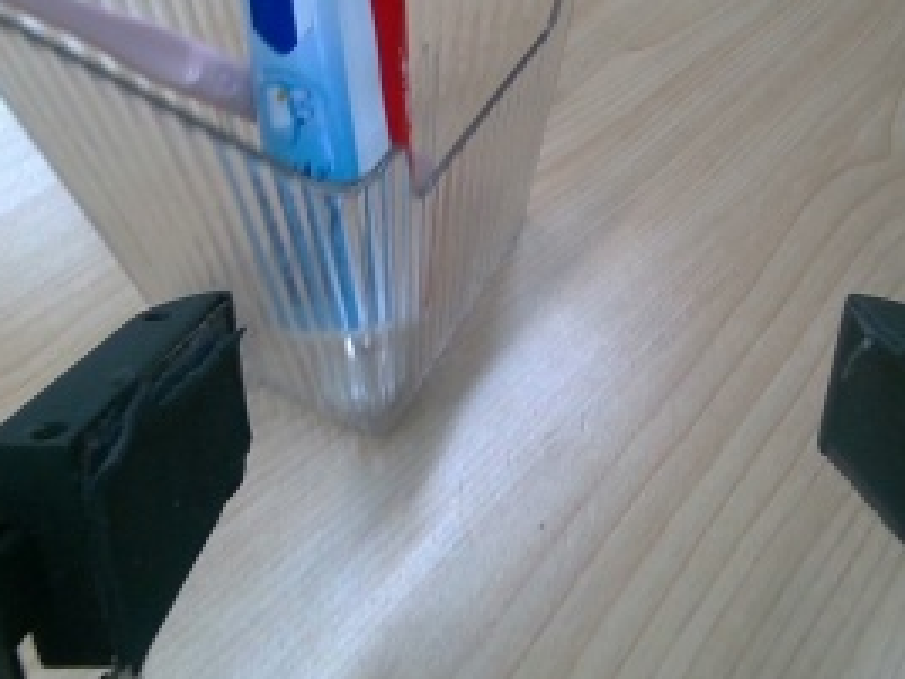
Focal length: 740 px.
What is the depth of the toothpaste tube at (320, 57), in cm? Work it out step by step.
Physical span ≈ 2.8 cm
Opposite edges: (251, 66), (375, 50)
Span in the image = √((375 − 251)² + (66 − 50)²) = 125 px
Depth = focal length × physical span ÷ span in the image = 740 × 2.8 ÷ 125 = 16.6 cm
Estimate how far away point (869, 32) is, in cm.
32.8
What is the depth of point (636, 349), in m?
0.230
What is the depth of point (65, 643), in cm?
7.1
